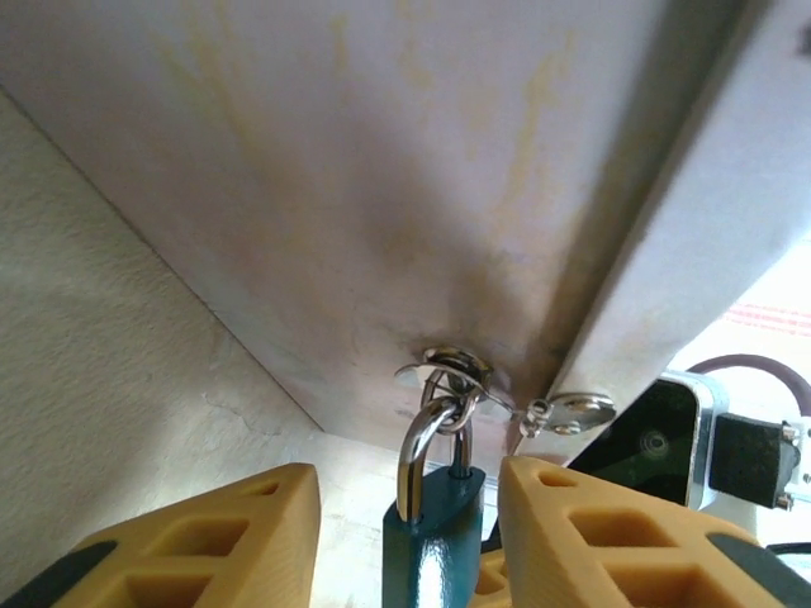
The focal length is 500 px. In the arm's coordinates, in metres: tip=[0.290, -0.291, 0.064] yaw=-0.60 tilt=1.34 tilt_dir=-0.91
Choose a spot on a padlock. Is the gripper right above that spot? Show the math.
Padlock: at (437, 557)
Where the gripper would land: (404, 481)
Gap right in the image ≈ -0.012 m (measured parallel to the ground, though from here the point appears right of the landing spot)
Gap up in the image ≈ 0.000 m
Image right, in the arm's axes = (cos(yaw), sin(yaw)) = (cos(-0.60), sin(-0.60)) = (0.825, -0.565)
Image up, in the arm's axes = (-sin(yaw), cos(yaw)) = (0.565, 0.825)
Move = gap right × image right + gap up × image up = -0.012 × (0.825, -0.565) + 0.000 × (0.565, 0.825) = (-0.010, 0.007) m
Goal = tip + move = (0.290, -0.291) + (-0.010, 0.007) = (0.280, -0.284) m
Length of the move = √((-0.010)² + 0.007²) = 0.012 m
Lined up (within 0.02 m)? 0.012 < 0.02, so yes
